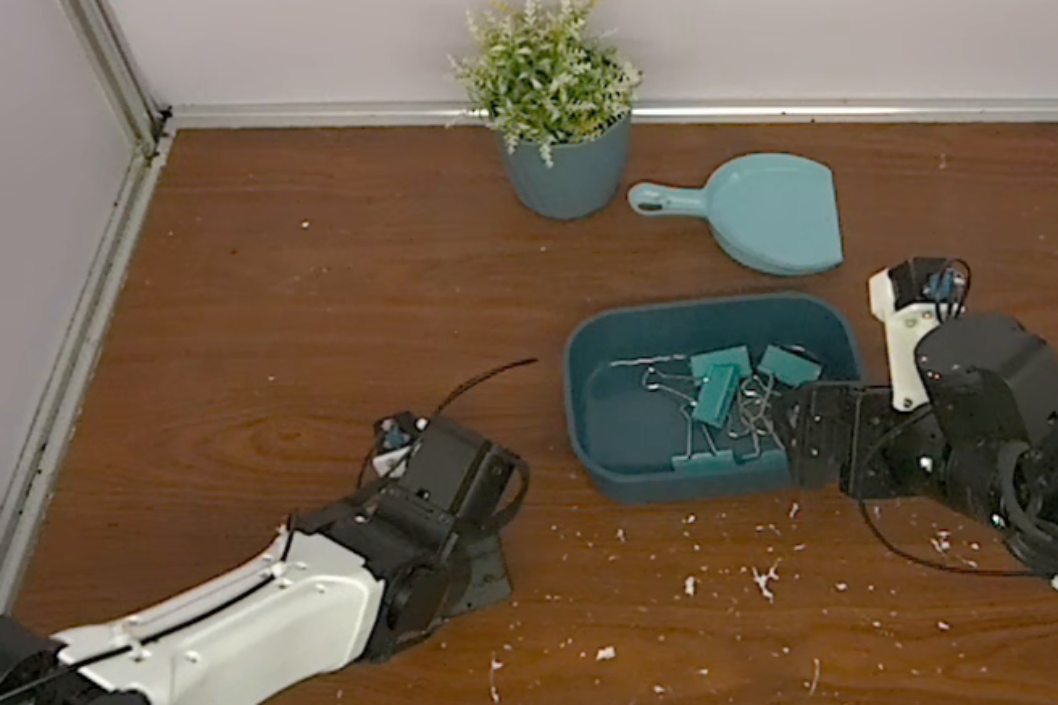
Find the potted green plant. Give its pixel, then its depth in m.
(542, 70), 1.029 m
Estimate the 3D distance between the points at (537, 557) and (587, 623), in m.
0.066
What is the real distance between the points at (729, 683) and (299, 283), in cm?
53.9
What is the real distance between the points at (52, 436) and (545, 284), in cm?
46.1
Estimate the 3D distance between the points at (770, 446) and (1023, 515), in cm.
40.8
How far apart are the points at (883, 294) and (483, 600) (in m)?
0.353
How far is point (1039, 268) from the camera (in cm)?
112.4
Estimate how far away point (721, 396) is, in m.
0.993
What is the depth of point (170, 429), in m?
1.013
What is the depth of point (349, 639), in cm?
61.2
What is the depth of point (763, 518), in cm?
94.6
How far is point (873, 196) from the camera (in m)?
1.167
